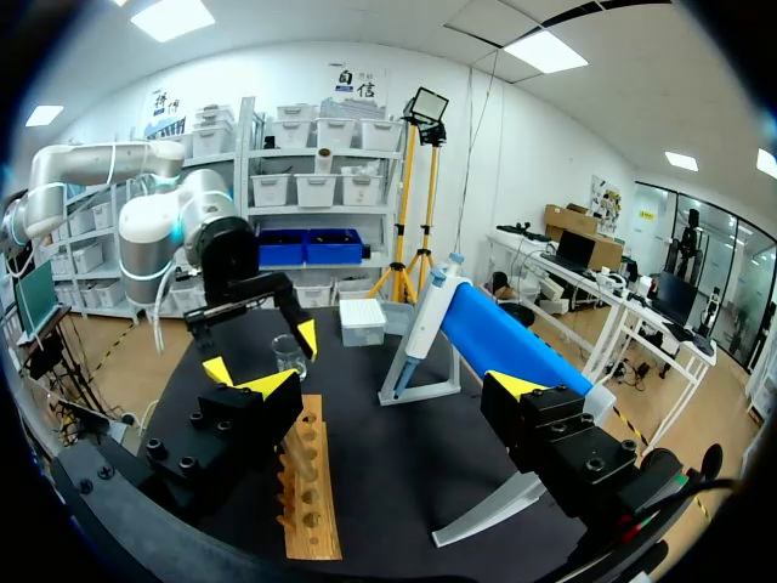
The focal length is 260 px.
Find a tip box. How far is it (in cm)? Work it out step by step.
Pixel: (362, 321)
Edges: (340, 322), (386, 322)
Apparent span = 386 - 340 = 46 px
Physical span ≈ 10.9 cm
Distance from the camera = focal length · physical span / apparent span = 260 · 10.9 / 46 = 61.6 cm
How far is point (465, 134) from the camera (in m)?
2.227
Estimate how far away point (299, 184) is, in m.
1.532
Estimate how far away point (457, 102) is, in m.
2.077
